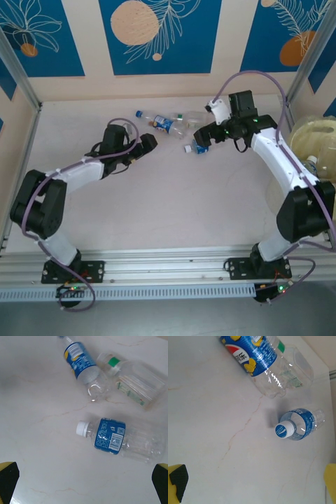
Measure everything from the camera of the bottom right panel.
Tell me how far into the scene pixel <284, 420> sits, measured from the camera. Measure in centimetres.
26.7

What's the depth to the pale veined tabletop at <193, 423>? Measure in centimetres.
17.9

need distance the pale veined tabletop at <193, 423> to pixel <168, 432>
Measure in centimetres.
3.1

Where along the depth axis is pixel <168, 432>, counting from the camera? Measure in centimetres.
15.7

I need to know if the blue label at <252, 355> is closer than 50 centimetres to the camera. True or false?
true

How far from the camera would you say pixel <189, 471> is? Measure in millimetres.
168

